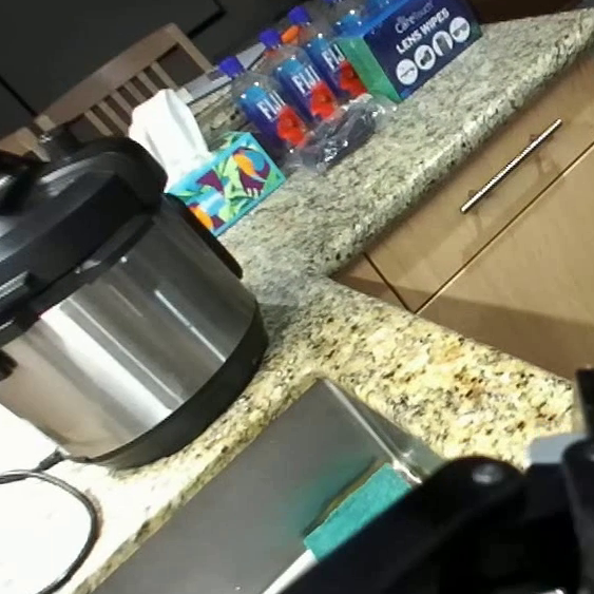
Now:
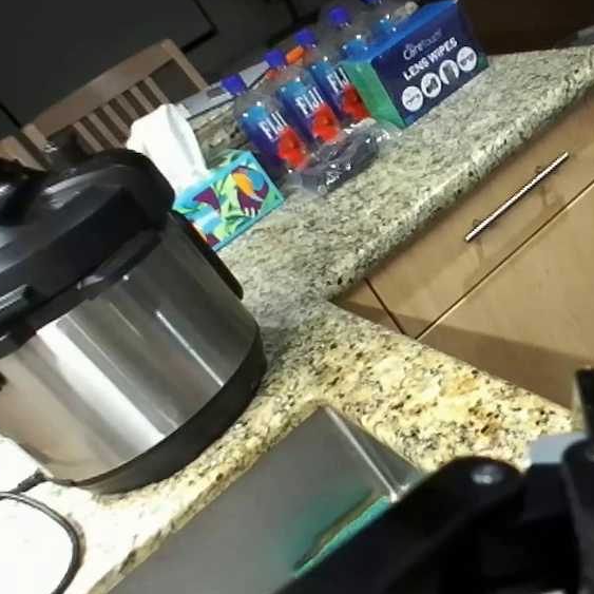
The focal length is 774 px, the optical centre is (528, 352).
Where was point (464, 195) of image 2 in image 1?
[458, 166]
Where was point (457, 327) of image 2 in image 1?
[459, 298]
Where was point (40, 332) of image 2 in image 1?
[44, 316]
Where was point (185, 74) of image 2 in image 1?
[191, 58]
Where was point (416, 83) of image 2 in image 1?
[410, 57]
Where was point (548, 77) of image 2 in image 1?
[539, 44]
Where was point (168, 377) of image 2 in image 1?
[171, 355]
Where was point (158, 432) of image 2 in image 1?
[165, 408]
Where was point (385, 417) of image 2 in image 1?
[377, 386]
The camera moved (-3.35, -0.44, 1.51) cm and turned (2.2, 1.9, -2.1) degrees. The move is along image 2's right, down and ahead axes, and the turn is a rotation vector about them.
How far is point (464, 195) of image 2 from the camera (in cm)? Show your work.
Same point in image 1: (458, 166)
Lens distortion: small
With the camera's turn undone = (458, 166) rotated by (-2.2, -1.9, 2.1) degrees = (439, 194)
Disparity in x = 439 - 464 = -25 px
Pixels from centre = 439 - 528 = -89 px
Depth = (focal length × move right - pixels from centre × move ahead) / disparity = (774 × (-3.35) - (-89) × 1.51) / (-25) = (-2592.9 - (-134.39)) / (-25) = -2458.51 / (-25) = 98.3 cm
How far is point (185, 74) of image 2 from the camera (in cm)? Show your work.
Same point in image 1: (191, 58)
Lens distortion: small
With the camera's turn undone = (191, 58) rotated by (-2.2, -1.9, 2.1) degrees = (176, 75)
Disparity in x = 176 - 185 = -9 px, too small to triangulate
Estimated depth ≈ 209.2 cm
